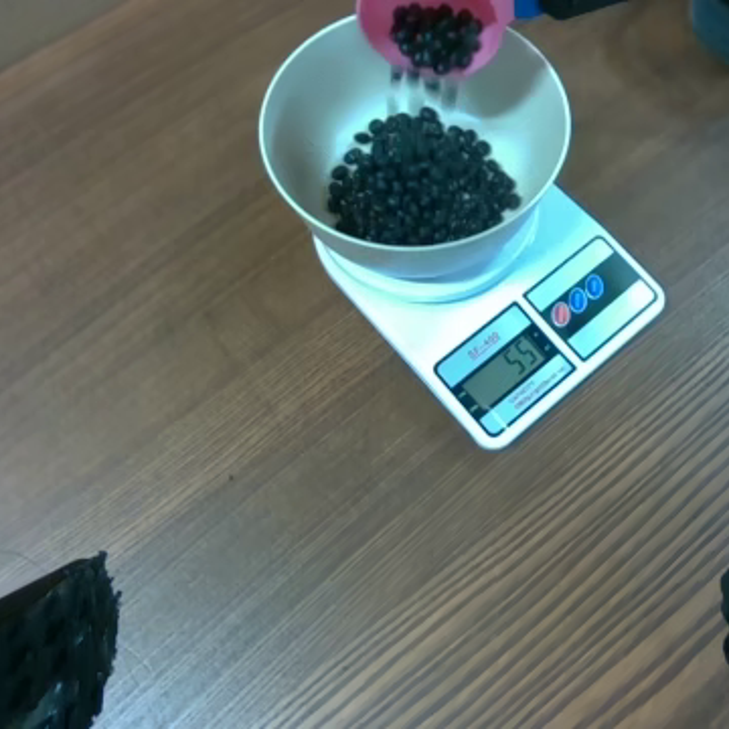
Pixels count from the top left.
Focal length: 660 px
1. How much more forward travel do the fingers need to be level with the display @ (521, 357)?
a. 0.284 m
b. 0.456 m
a. 0.284 m
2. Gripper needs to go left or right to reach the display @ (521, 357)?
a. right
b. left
a. right
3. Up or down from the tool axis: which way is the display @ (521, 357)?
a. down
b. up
a. down
